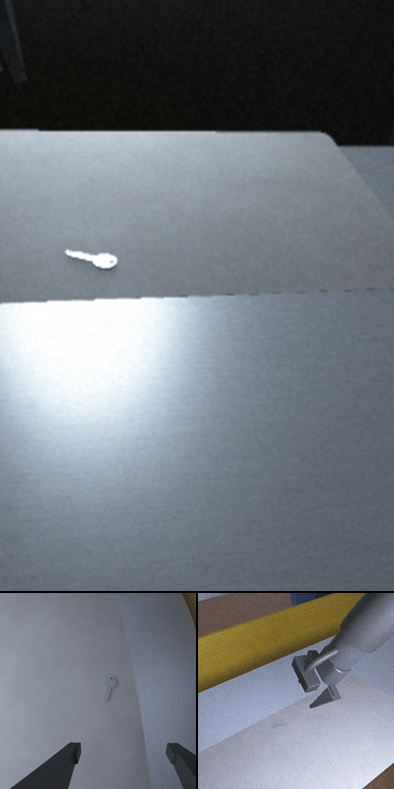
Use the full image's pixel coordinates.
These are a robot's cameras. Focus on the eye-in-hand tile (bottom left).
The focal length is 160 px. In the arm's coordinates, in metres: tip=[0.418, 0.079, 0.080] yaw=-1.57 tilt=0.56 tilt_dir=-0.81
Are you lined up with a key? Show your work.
Key: pixel (109, 685)
Spot straight below the gripper: (80, 731)
Gap right in the picture ≈ 0.044 m
Gap up in the picture ≈ 0.074 m
Picture right, in the arm's axes = (cos(yaw), sin(yaw)) = (cos(-1.57), sin(-1.57)) = (0.001, -1.000)
Picture up, in the arm's axes = (-sin(yaw), cos(yaw)) = (1.000, 0.001)
Move = gap right × picture right + gap up × picture up = 0.044 × (0.001, -1.000) + 0.074 × (1.000, 0.001) = (0.074, -0.044) m
Goal = tip + move = (0.418, 0.079) + (0.074, -0.044) = (0.492, 0.035) m
Length of the move = √(0.074² + (-0.044)²) = 0.086 m
Lined up (within 0.02 m)? 0.086 ≥ 0.02, so no
